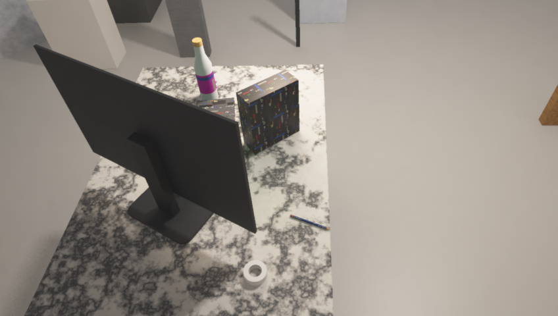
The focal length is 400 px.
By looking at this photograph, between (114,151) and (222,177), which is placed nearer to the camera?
(222,177)

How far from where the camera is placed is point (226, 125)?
28.02 inches

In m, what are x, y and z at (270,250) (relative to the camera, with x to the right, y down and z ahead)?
(-0.021, 0.232, 1.015)

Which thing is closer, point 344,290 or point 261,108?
point 261,108

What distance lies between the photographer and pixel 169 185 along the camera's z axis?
102.1 centimetres

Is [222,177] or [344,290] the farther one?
[344,290]

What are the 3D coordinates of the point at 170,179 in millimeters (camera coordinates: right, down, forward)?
(-268, 53, 1000)

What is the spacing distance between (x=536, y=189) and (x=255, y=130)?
1843mm

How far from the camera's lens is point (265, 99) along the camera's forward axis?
112.5cm

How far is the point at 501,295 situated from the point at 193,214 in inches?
60.26

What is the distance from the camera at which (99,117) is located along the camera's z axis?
3.222ft

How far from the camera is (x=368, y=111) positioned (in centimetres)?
274.9

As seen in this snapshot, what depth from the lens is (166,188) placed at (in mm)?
1015

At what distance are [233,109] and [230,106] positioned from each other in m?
0.02

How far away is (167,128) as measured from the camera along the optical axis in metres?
0.83

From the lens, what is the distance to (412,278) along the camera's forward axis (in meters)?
1.92

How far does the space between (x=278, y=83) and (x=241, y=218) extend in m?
0.42
